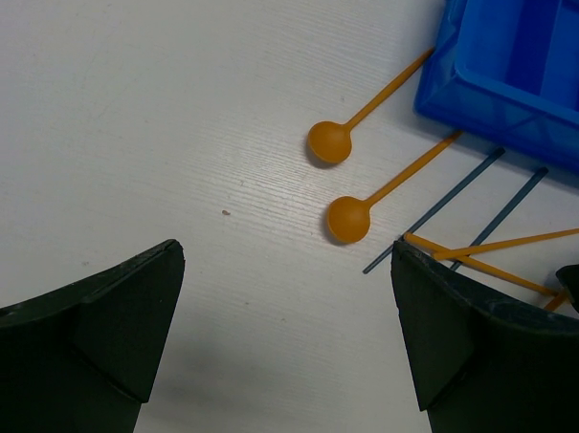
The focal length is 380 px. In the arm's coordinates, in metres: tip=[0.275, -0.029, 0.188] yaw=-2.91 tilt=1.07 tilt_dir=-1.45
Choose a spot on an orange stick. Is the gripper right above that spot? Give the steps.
Orange stick: pixel (520, 282)
Spot straight below the gripper: (256, 262)
Error right in the image ≈ 0.250 m
Error up in the image ≈ -0.020 m
Image right, in the arm's axes = (cos(yaw), sin(yaw)) = (cos(-2.91), sin(-2.91)) = (-0.973, -0.230)
Image up, in the arm's axes = (-sin(yaw), cos(yaw)) = (0.230, -0.973)
Move = error right × image right + error up × image up = 0.250 × (-0.973, -0.230) + (-0.020) × (0.230, -0.973) = (-0.248, -0.038) m
Target = tip + move = (0.275, -0.029) + (-0.248, -0.038) = (0.027, -0.067) m
Distance to move = √((-0.248)² + (-0.038)²) = 0.251 m
Lined up (within 0.02 m)? 0.251 ≥ 0.02, so no
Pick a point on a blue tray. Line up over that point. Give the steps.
Blue tray: pixel (518, 74)
Spot straight below the gripper: (256, 262)
Error right in the image ≈ 0.250 m
Error up in the image ≈ 0.183 m
Image right, in the arm's axes = (cos(yaw), sin(yaw)) = (cos(-2.91), sin(-2.91)) = (-0.973, -0.230)
Image up, in the arm's axes = (-sin(yaw), cos(yaw)) = (0.230, -0.973)
Move = error right × image right + error up × image up = 0.250 × (-0.973, -0.230) + 0.183 × (0.230, -0.973) = (-0.201, -0.236) m
Target = tip + move = (0.275, -0.029) + (-0.201, -0.236) = (0.074, -0.265) m
Distance to move = √((-0.201)² + (-0.236)²) = 0.310 m
Already lined up (within 0.02 m)? 0.310 ≥ 0.02, so no
